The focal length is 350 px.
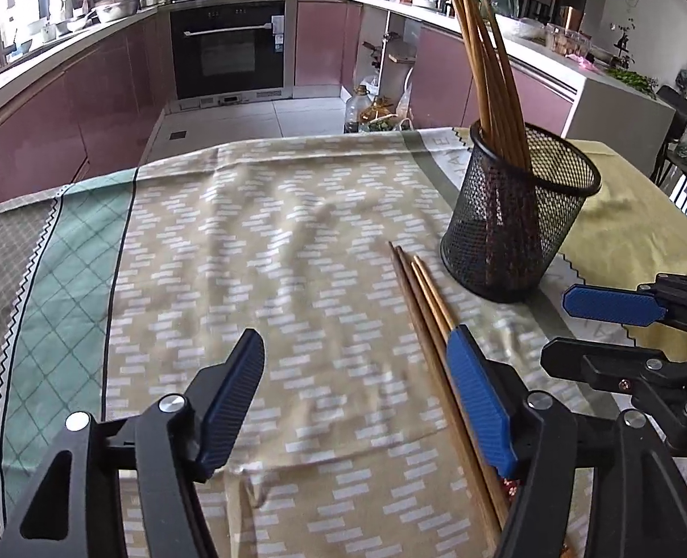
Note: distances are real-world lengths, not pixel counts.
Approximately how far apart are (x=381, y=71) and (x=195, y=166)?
1.68 metres

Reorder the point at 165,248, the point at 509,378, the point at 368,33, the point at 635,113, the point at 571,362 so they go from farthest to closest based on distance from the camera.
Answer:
the point at 368,33, the point at 635,113, the point at 165,248, the point at 571,362, the point at 509,378

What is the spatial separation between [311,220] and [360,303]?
0.266ft

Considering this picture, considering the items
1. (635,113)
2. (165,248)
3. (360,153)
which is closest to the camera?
(165,248)

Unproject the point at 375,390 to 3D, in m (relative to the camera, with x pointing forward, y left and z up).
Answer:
(0.180, -0.017, -0.060)

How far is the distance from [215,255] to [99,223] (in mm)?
122

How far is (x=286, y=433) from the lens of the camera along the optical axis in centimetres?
16.0

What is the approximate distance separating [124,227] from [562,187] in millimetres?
307

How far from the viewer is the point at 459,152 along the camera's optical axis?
350 millimetres

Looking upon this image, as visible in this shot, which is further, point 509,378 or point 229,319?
point 229,319

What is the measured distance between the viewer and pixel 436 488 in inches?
5.69

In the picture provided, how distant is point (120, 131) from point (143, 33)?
2.421 feet

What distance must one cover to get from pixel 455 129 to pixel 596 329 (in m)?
0.28

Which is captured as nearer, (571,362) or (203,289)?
(571,362)

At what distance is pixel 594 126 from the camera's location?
63.5 cm

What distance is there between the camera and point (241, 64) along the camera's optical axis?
1950 mm

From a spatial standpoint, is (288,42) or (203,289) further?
(288,42)

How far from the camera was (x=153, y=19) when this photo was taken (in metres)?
1.46

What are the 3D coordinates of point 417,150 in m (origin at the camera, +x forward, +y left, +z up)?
(0.346, -0.078, 0.135)

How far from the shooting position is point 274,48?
1.92 metres

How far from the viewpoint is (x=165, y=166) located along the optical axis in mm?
287

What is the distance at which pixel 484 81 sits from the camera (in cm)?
18.2

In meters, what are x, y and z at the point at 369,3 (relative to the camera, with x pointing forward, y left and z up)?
(1.435, -0.131, 1.458)
